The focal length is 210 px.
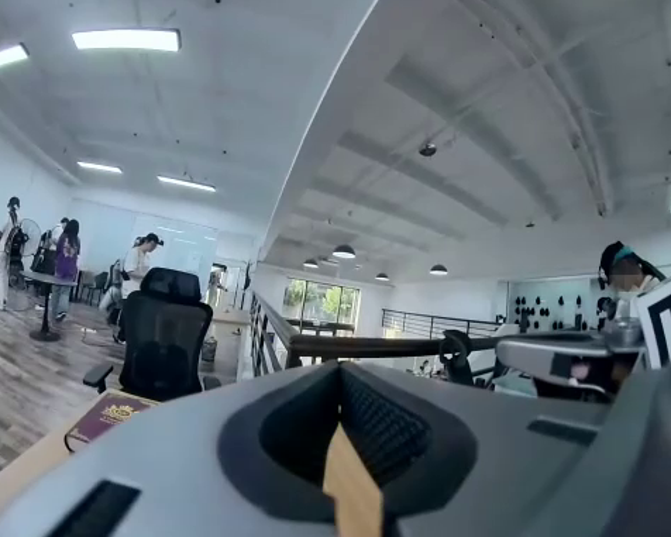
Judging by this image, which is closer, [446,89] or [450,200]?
[446,89]

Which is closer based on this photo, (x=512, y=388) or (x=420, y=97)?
(x=512, y=388)

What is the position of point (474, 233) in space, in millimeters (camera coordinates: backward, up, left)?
(-5406, 974, -3973)

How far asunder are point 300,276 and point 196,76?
247.53 inches

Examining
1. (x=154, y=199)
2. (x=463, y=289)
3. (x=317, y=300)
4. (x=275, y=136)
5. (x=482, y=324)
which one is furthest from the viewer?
(x=317, y=300)

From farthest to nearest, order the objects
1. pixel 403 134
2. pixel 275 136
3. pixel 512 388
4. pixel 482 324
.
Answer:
pixel 482 324 → pixel 275 136 → pixel 403 134 → pixel 512 388

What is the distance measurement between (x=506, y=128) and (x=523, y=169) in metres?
1.046

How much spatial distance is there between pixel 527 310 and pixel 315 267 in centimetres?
682.1

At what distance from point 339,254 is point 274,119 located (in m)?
2.798

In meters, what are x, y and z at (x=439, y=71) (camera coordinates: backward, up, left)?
(-1.583, 2.058, -1.102)

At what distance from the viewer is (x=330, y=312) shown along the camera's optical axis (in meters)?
7.723

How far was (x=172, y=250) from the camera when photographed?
4.143m

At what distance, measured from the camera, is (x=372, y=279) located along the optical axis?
26.631ft

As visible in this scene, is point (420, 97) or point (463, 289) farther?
point (463, 289)

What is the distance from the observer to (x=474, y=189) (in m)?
3.641

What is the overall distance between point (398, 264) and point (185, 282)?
7289 millimetres

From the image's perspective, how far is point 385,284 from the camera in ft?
26.928

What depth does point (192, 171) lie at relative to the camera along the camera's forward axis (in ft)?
13.400

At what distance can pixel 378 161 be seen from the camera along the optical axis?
10.773 feet

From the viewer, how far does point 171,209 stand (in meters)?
4.214

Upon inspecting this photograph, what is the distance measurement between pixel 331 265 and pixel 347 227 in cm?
208.3

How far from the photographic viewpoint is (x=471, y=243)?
18.138ft

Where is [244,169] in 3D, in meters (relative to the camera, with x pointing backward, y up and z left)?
(-4.113, 2.133, 1.975)
